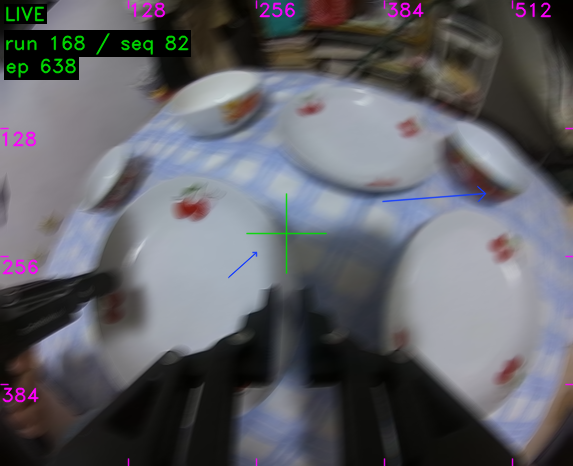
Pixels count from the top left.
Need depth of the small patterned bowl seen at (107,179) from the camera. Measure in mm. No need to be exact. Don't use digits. Two hundred sixty-nine millimetres.
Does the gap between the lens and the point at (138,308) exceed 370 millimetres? No.
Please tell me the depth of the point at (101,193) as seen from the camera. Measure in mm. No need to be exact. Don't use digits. Two hundred sixty-five millimetres.
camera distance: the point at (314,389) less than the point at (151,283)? Yes.
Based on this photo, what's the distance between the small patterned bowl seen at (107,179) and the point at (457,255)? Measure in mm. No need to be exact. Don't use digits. Four hundred eighty-one millimetres.
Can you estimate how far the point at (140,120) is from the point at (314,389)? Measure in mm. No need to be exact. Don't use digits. One thousand three hundred fifty-six millimetres.
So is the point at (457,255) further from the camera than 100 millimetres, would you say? Yes.
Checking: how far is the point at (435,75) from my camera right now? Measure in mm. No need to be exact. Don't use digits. Four hundred forty-six millimetres.
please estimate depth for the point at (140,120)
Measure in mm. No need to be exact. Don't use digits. Nine hundred one millimetres.
